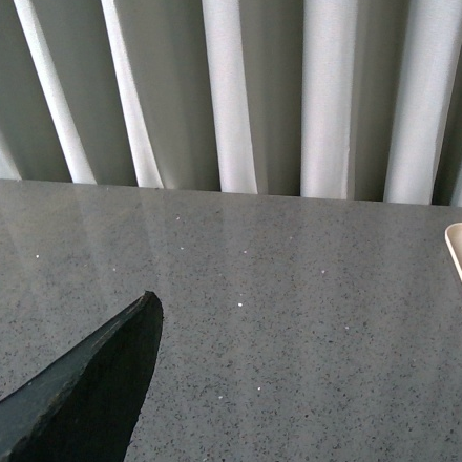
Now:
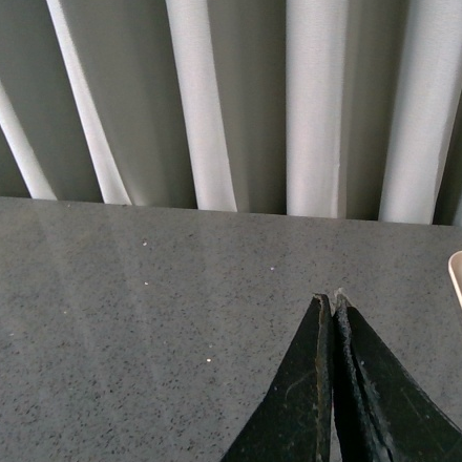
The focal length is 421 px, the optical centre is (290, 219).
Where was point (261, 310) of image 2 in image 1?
[283, 268]
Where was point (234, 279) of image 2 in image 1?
[258, 246]
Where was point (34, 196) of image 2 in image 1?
[75, 181]
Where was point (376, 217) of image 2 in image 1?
[381, 198]
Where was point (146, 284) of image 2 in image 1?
[182, 248]
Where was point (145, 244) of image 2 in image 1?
[178, 218]
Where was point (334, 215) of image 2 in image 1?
[344, 196]
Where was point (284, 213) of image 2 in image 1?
[298, 194]
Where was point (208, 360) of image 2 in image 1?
[239, 305]
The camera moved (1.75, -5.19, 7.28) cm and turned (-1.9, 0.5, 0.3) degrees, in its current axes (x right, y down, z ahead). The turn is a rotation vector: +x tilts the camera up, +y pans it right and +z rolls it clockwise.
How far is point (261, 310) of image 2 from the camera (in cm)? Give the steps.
Match in image 1: (283, 268)
Lens distortion: small
With the camera's turn undone = (283, 268) rotated by (1.9, -0.5, -0.3) degrees = (280, 254)
Shift in y = 254 - 310 = -56 px
Pixels from centre = 254 - 219 = 35 px
Depth = (focal length * move down - pixels from centre * move ahead) / shift = (421 * (-5.19) - 35 * 7.28) / (-56) = (-2184.99 - 254.8) / (-56) = -2439.79 / (-56) = 43.6 cm
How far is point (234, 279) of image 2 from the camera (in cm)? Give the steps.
Match in image 1: (258, 246)
Lens distortion: small
With the camera's turn undone = (258, 246) rotated by (1.9, -0.5, -0.3) degrees = (254, 232)
Shift in y = 232 - 279 = -47 px
Pixels from centre = 232 - 219 = 13 px
Depth = (focal length * move down - pixels from centre * move ahead) / shift = (421 * (-5.19) - 13 * 7.28) / (-47) = (-2184.99 - 94.64) / (-47) = -2279.63 / (-47) = 48.5 cm
